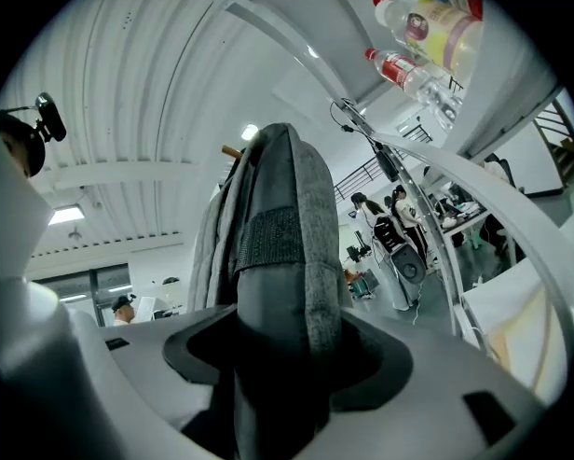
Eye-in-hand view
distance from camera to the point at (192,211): 206 cm
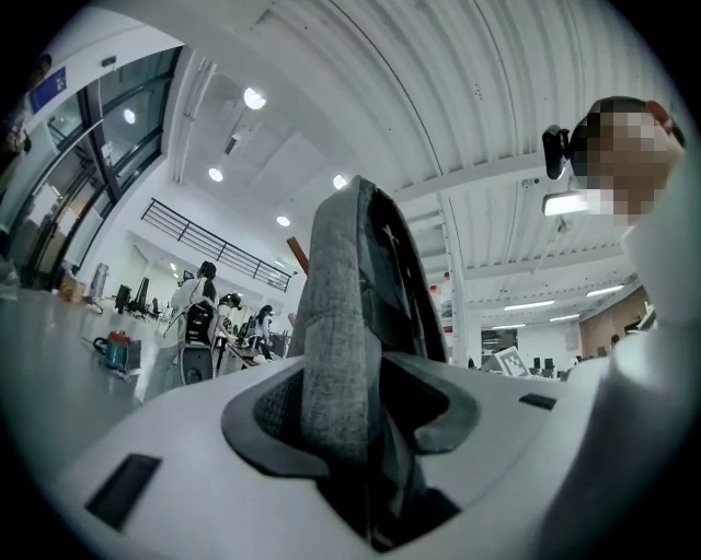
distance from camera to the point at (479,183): 104 cm
